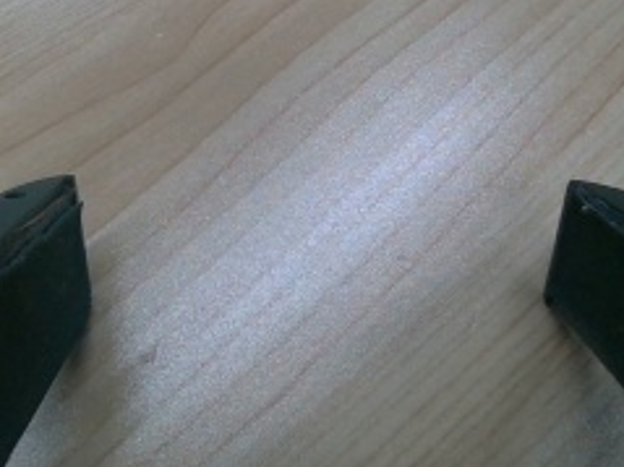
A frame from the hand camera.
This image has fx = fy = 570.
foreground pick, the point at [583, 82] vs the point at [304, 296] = point at [304, 296]
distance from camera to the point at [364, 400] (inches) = 3.8
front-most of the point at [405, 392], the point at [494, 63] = point at [405, 392]
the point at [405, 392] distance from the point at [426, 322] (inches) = 0.5
